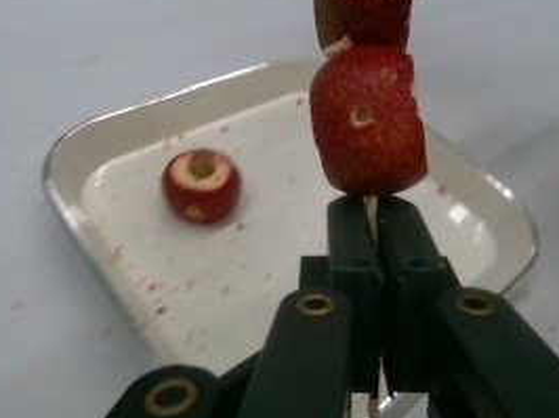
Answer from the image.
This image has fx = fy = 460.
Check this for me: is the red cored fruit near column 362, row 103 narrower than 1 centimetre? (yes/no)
No.
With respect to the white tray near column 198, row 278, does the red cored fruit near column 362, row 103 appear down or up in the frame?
up
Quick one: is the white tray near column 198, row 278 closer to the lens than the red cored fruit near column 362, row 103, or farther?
farther
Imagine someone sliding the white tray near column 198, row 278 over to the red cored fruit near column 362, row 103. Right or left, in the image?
right
